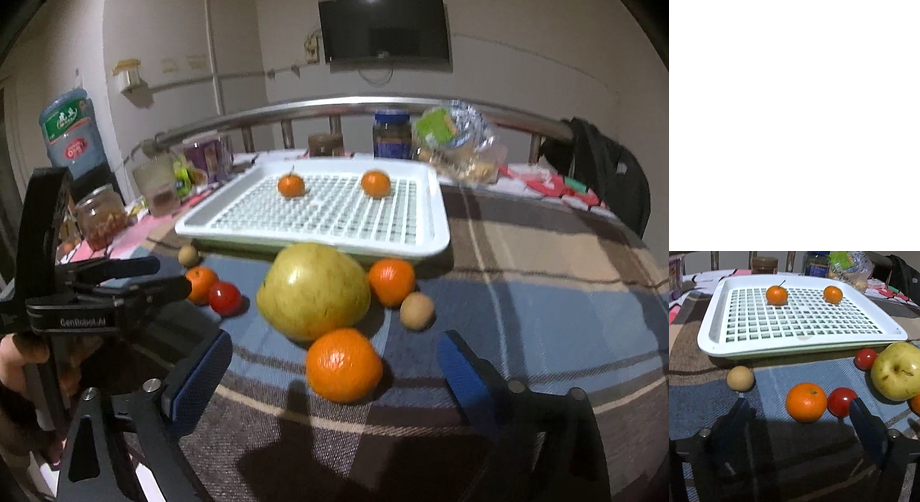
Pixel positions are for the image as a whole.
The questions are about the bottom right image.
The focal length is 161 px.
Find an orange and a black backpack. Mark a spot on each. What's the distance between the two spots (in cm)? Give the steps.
Orange: pixel (805, 402), depth ≈ 12.9 cm
Black backpack: pixel (909, 281), depth ≈ 64.2 cm
Gap in the image plane ≈ 73.7 cm
Depth gap = 64.2 - 12.9 = 51.3 cm
Distance = √(gap in the image plane² + depth gap²) = √(73.7² + 51.3²) = 89.8 cm
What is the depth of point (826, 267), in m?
0.378
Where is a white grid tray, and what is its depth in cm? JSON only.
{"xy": [801, 344], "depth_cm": 16.6}
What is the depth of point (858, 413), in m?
0.096
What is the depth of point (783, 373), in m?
0.182
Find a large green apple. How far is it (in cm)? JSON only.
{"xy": [900, 371], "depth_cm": 14.1}
